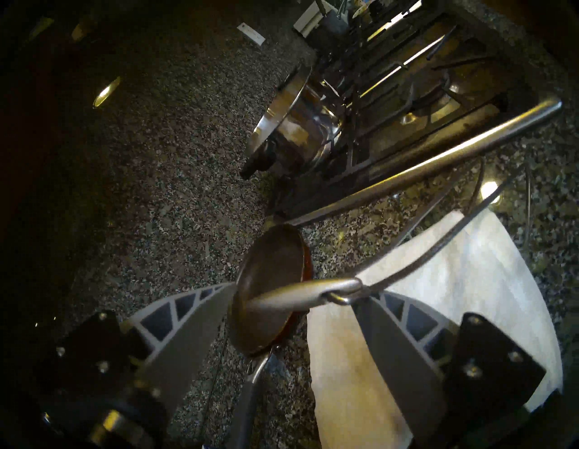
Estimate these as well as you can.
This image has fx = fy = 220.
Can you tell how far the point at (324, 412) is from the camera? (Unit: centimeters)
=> 15.5cm
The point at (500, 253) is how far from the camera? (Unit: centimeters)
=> 11.4cm
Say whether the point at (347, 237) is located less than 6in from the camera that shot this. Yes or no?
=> no
